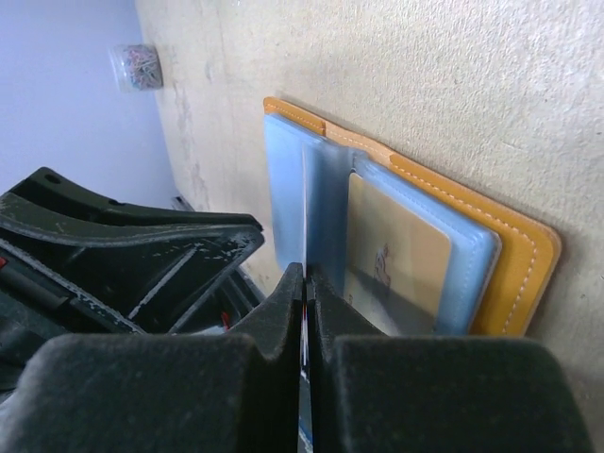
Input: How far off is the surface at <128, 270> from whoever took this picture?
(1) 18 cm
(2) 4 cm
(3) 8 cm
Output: 1
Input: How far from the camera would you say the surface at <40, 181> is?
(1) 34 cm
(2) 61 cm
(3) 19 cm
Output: 3
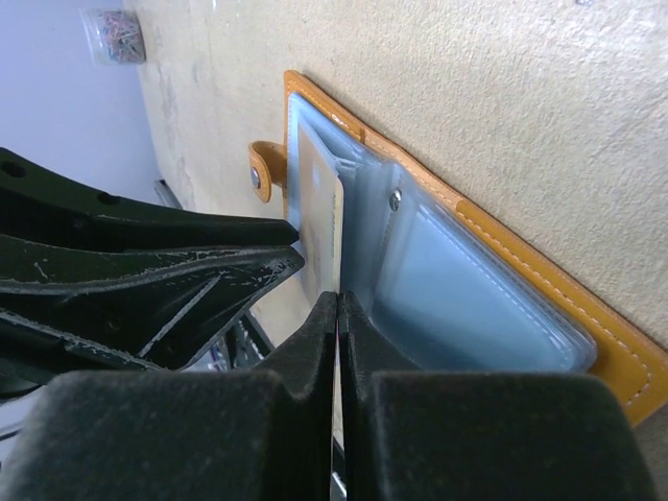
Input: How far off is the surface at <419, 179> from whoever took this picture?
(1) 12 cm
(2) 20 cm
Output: 1
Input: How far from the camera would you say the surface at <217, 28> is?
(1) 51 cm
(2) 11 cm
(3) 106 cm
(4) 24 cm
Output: 4
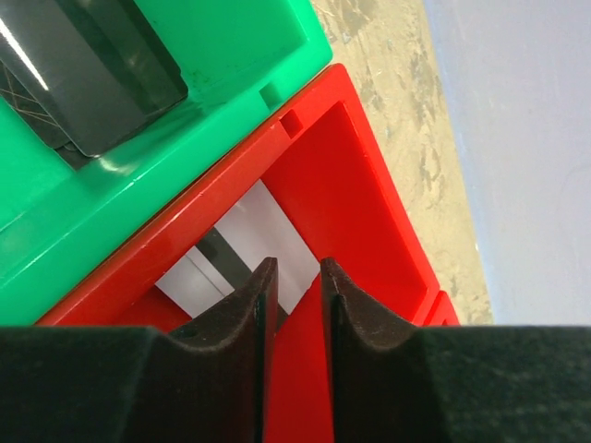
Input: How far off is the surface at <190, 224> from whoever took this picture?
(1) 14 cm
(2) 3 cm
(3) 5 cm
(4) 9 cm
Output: 4
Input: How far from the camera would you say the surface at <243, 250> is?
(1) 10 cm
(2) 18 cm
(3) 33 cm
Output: 2
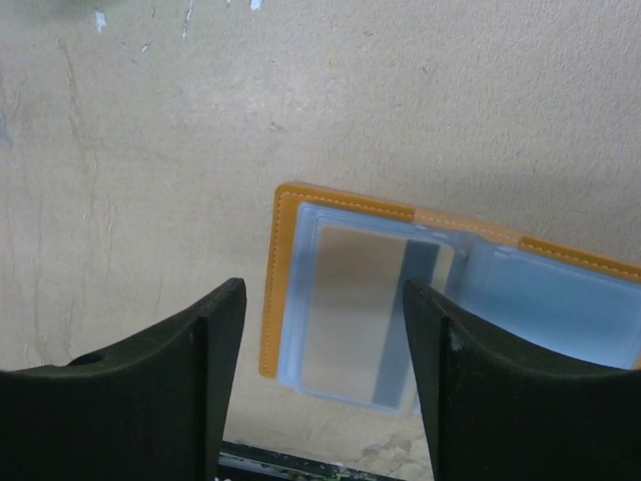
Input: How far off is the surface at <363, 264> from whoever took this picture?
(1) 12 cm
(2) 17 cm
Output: 2
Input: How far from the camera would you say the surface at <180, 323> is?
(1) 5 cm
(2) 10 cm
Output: 2
